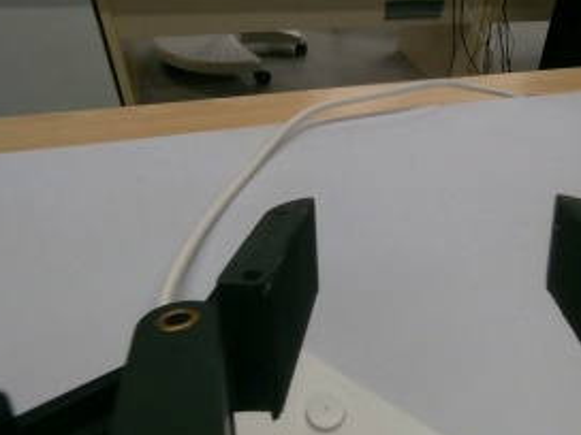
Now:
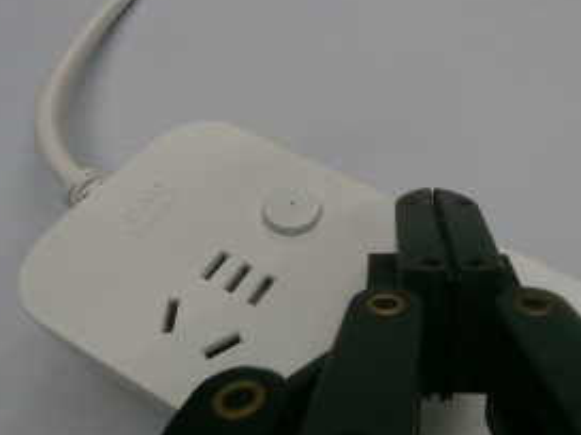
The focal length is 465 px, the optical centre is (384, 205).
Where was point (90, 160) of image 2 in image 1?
hidden
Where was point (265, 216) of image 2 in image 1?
[308, 416]
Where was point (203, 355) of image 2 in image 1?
out of view
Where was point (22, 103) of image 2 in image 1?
[137, 294]
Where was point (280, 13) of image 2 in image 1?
[325, 227]
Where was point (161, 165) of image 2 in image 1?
hidden
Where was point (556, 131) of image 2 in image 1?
[526, 341]
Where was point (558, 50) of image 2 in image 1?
[533, 268]
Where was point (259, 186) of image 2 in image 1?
[305, 391]
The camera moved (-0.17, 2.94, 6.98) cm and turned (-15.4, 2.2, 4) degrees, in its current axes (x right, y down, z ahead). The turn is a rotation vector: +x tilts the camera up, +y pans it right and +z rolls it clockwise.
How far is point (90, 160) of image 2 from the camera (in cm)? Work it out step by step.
Same point in image 1: hidden, so can't triangulate
Depth ≈ 16.0 cm
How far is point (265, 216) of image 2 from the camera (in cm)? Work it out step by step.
Same point in image 1: (308, 416)
Lens distortion: small
Corrected for the turn = (308, 416) rotated by (15.4, -2.2, -4) degrees = (306, 284)
Disparity in y = 284 − 216 = 68 px
Pixels from centre = 284 − 205 = 79 px
Depth = (focal length × move down − pixels from centre × move ahead) / disparity = (465 × 2.94 − 79 × 6.98) / 68 = (1367.1 − 551.42) / 68 = 815.68 / 68 = 12.0 cm
